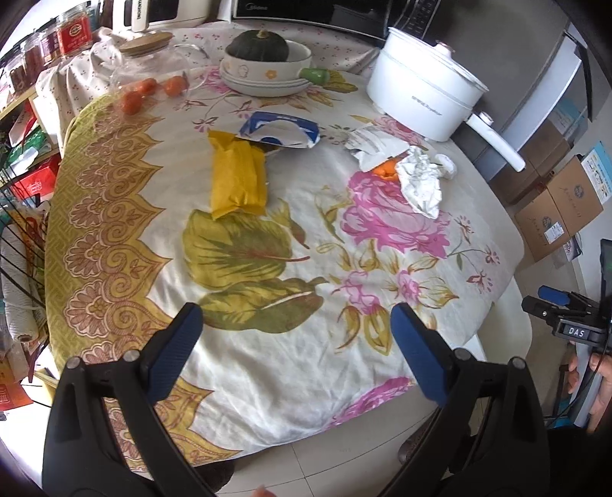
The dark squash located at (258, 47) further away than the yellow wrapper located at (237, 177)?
yes
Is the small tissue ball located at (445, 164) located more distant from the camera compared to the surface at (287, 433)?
yes
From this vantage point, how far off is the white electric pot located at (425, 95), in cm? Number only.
30.8
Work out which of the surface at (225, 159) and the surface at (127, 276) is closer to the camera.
surface at (127, 276)
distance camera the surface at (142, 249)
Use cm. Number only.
19.3
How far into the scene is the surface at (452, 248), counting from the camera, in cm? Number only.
27.1
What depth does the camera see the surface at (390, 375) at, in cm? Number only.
18.5
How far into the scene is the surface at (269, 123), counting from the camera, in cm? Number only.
26.1
